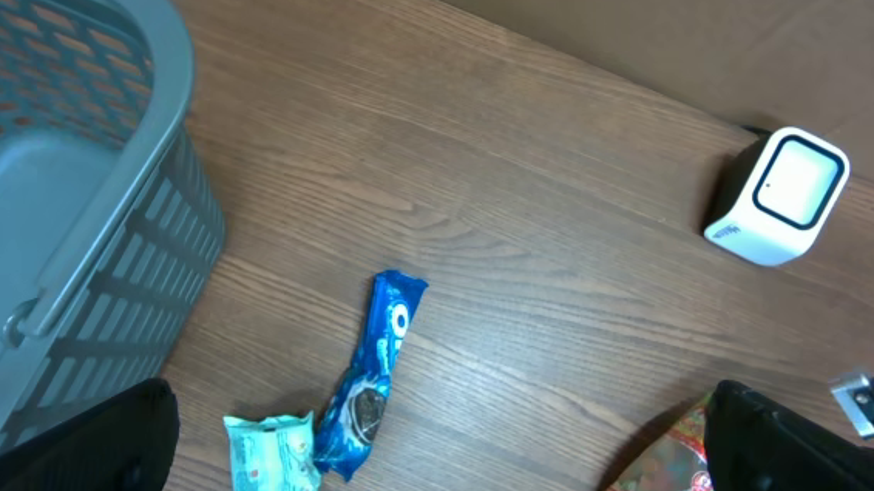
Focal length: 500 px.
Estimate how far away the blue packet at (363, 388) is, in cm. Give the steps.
Actual span ≈ 18.1 cm
Endpoints: (333, 469), (406, 275)
Span in the image = √((406 − 333)² + (469 − 275)²) = 207 px
Depth = focal length × actual span / span in the image = 500 × 18.1 / 207 = 43.7 cm
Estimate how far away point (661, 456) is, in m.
0.47
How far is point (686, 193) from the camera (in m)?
0.57
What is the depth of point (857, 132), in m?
0.56
